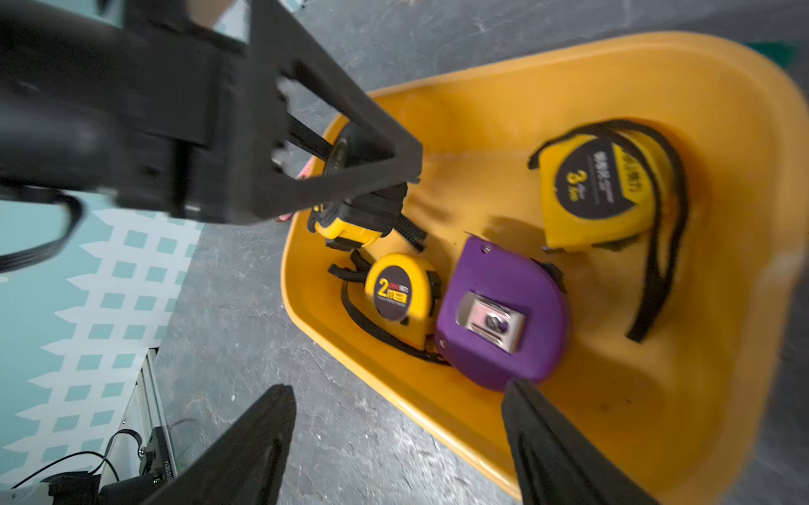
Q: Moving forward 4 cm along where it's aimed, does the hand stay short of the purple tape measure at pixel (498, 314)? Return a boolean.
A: true
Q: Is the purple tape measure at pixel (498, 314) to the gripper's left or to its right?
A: right
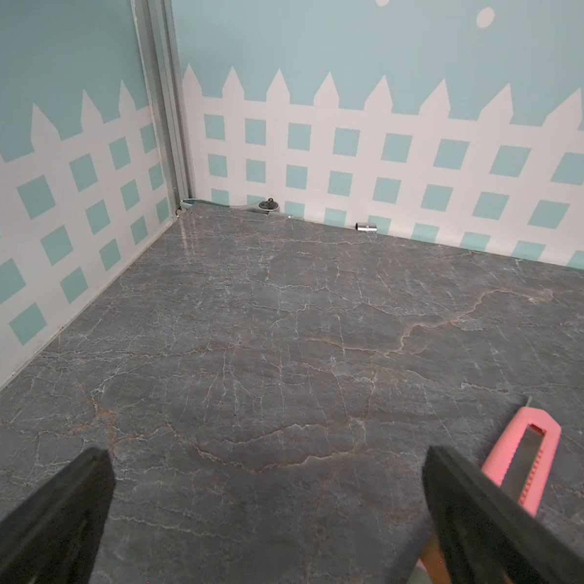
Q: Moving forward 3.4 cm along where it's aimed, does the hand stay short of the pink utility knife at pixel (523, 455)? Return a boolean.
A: true
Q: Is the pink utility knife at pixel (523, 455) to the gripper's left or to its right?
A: right
